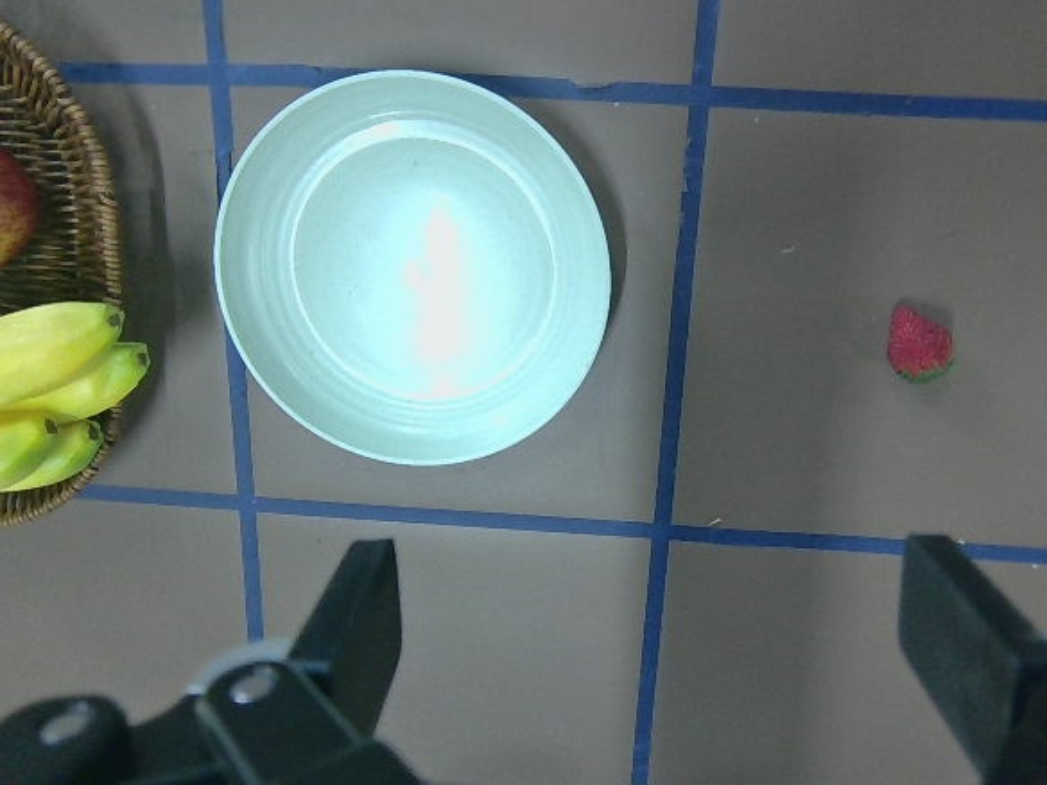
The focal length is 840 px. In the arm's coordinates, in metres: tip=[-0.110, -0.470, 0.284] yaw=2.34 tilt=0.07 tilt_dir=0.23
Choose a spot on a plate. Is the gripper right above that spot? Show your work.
Plate: pixel (413, 257)
Spot straight below the gripper: (640, 283)
Gap right in the image ≈ -0.116 m
Gap up in the image ≈ 0.016 m
Image right, in the arm's axes = (cos(yaw), sin(yaw)) = (cos(2.34), sin(2.34)) = (-0.696, 0.718)
Image up, in the arm's axes = (-sin(yaw), cos(yaw)) = (-0.718, -0.696)
Move = gap right × image right + gap up × image up = -0.116 × (-0.696, 0.718) + 0.016 × (-0.718, -0.696) = (0.069, -0.094) m
Goal = tip + move = (-0.110, -0.470) + (0.069, -0.094) = (-0.041, -0.564) m
Length of the move = √(0.069² + (-0.094)²) = 0.117 m
Lined up (within 0.02 m)? 0.117 ≥ 0.02, so no
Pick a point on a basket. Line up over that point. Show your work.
Basket: pixel (74, 260)
Spot straight below the gripper: (640, 283)
Gap right in the image ≈ -0.294 m
Gap up in the image ≈ 0.017 m
Image right, in the arm's axes = (cos(yaw), sin(yaw)) = (cos(2.34), sin(2.34)) = (-0.696, 0.718)
Image up, in the arm's axes = (-sin(yaw), cos(yaw)) = (-0.718, -0.696)
Move = gap right × image right + gap up × image up = -0.294 × (-0.696, 0.718) + 0.017 × (-0.718, -0.696) = (0.192, -0.223) m
Goal = tip + move = (-0.110, -0.470) + (0.192, -0.223) = (0.082, -0.693) m
Length of the move = √(0.192² + (-0.223)²) = 0.294 m
Lined up already (within 0.02 m)? 0.294 ≥ 0.02, so no
